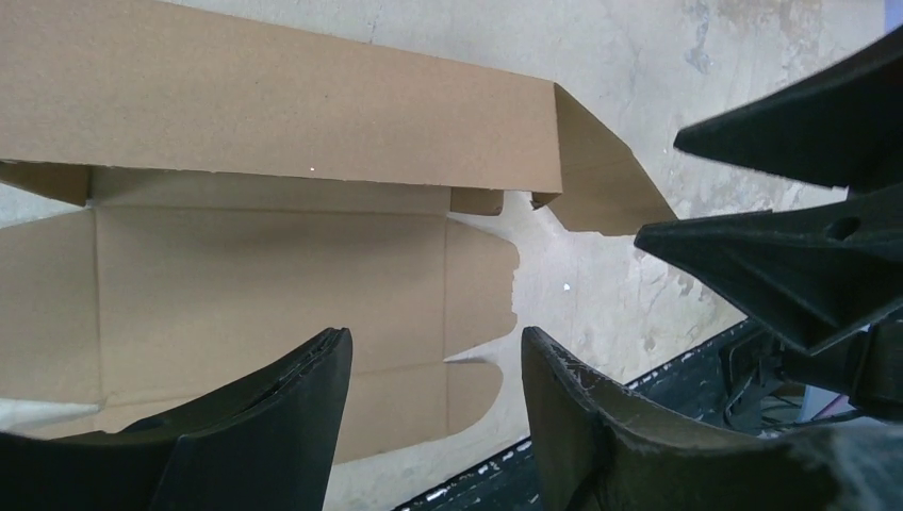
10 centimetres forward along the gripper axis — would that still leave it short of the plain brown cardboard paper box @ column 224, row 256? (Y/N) N.
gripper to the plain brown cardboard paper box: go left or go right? left
